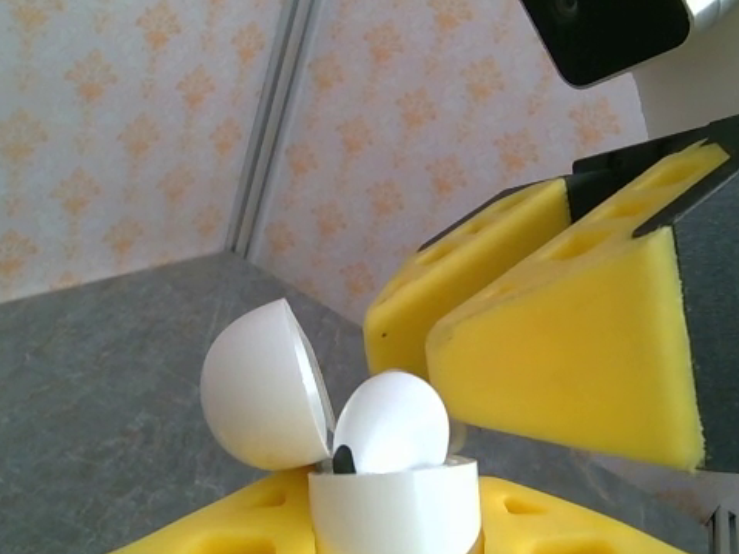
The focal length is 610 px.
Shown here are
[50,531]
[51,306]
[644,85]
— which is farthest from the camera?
[51,306]

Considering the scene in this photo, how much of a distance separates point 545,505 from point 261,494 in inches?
1.49

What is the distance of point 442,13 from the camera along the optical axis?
0.73m

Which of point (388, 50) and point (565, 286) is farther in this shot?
point (388, 50)

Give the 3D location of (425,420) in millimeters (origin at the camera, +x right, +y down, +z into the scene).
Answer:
(7, 19, 79)

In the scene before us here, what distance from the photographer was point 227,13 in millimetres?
728

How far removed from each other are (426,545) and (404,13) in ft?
2.53

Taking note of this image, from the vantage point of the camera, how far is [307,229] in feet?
2.90

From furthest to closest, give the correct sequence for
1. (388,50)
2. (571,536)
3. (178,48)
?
(388,50) > (178,48) > (571,536)

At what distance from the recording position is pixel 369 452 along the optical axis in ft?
0.24

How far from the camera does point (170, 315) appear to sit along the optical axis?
689 millimetres

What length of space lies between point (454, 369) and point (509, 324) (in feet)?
0.04

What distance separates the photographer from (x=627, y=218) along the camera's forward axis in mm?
96

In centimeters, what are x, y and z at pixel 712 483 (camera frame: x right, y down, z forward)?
(39.4, 23.8, 67.6)

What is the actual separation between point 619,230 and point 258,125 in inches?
31.98

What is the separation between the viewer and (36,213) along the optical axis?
636 millimetres

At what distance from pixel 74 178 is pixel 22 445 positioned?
0.31m

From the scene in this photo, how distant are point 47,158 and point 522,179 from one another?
0.52 metres

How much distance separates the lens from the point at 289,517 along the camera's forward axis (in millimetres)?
76

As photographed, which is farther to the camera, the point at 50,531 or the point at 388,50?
the point at 388,50

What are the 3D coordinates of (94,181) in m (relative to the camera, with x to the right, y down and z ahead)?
(-0.302, -0.105, 0.679)

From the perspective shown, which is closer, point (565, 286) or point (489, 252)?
point (565, 286)

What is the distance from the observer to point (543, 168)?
70.4cm
